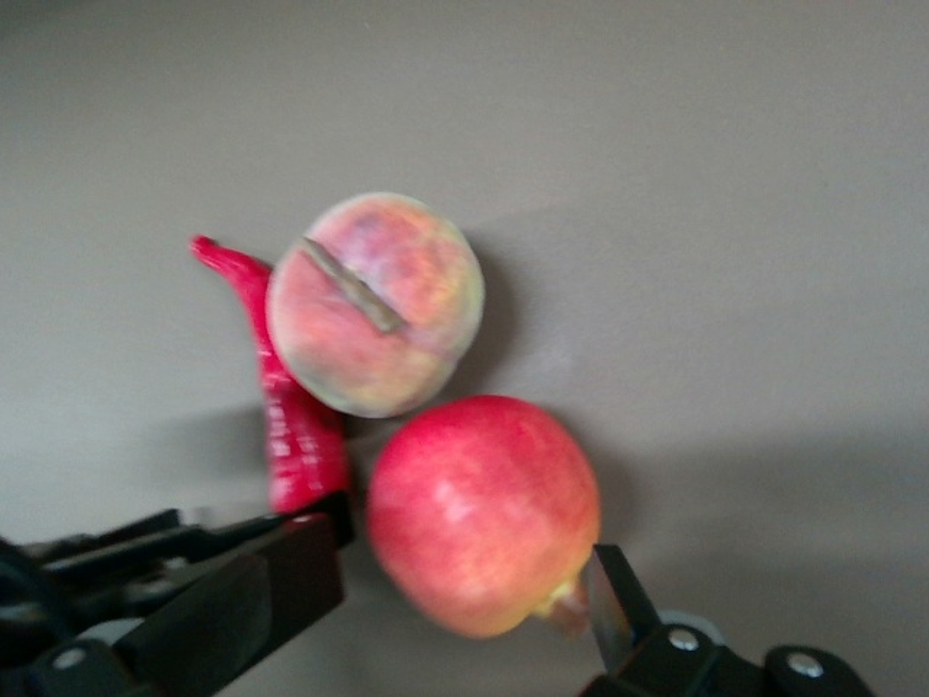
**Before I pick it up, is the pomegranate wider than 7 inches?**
No.

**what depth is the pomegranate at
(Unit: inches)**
6.6

